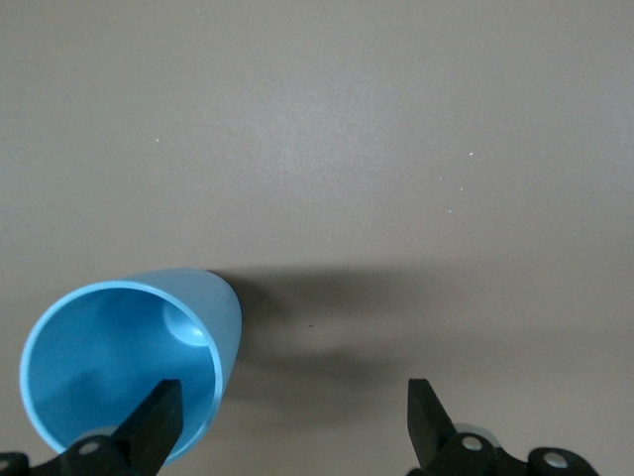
Prompt: Point to a blue cup. (Use 'None' if it's out of view.)
Response: 128,372

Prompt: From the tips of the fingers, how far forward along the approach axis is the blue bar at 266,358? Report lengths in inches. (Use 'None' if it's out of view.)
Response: None

